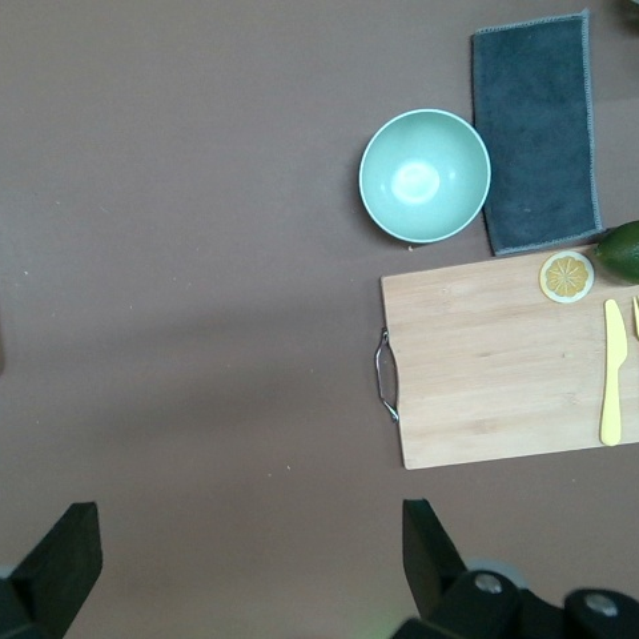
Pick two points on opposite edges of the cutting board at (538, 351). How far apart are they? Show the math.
Real size ≈ 23.5 cm
Edges: (527, 254), (550, 451)
Size in the image = √((550 - 527)² + (451 - 254)²) = 198 px
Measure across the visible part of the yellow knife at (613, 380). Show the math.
Real size ≈ 16.5 cm
Edges: (611, 445), (616, 304)
Size in the image = √((616 - 611)² + (445 - 304)²) = 141 px
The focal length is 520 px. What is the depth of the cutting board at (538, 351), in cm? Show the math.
Distance = focal length × real size / size in the image = 520 × 23.5 / 198 = 61.7 cm
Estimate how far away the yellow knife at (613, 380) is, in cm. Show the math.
Distance = focal length × real size / size in the image = 520 × 16.5 / 141 = 60.9 cm
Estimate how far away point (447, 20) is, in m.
0.54
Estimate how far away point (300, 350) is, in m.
0.61
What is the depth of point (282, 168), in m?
0.58
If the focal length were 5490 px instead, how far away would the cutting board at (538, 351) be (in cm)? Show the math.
Distance = focal length × real size / size in the image = 5490 × 23.5 / 198 = 651.6 cm
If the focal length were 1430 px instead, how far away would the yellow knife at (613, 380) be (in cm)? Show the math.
Distance = focal length × real size / size in the image = 1430 × 16.5 / 141 = 167.3 cm
